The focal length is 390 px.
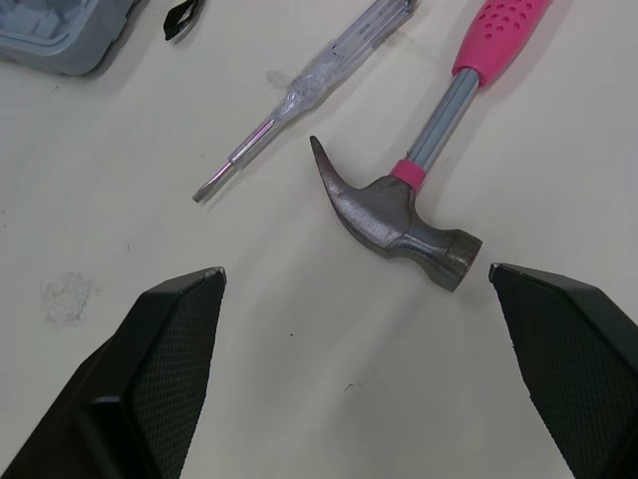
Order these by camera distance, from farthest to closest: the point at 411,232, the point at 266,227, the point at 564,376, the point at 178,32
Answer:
the point at 178,32, the point at 266,227, the point at 411,232, the point at 564,376

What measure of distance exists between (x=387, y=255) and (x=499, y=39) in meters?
0.091

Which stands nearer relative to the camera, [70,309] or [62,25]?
[70,309]

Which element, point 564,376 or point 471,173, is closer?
point 564,376

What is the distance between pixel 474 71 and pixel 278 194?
0.087 metres

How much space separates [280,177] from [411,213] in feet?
0.184

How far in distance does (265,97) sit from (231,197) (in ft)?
0.159

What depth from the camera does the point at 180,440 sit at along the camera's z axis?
0.071 meters

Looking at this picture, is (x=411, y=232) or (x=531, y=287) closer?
(x=531, y=287)

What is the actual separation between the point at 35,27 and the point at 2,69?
0.031m

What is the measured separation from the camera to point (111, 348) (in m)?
0.062

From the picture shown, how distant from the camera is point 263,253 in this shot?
0.152 m

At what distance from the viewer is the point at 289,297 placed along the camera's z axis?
14.4cm

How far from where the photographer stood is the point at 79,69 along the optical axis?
0.634 ft

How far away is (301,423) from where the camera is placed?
13.0 centimetres

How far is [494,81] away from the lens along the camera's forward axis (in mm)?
151

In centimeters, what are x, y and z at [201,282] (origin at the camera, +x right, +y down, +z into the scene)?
(-2.7, 1.0, 8.5)

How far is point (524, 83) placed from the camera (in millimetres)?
149

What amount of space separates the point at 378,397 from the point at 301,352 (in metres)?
0.030

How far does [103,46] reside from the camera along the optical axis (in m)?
0.195

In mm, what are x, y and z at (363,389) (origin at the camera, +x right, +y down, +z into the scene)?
(13, 50, 130)

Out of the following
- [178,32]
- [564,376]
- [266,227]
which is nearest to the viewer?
[564,376]

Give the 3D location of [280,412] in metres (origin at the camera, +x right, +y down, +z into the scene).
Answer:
(-0.015, 0.059, 0.131)
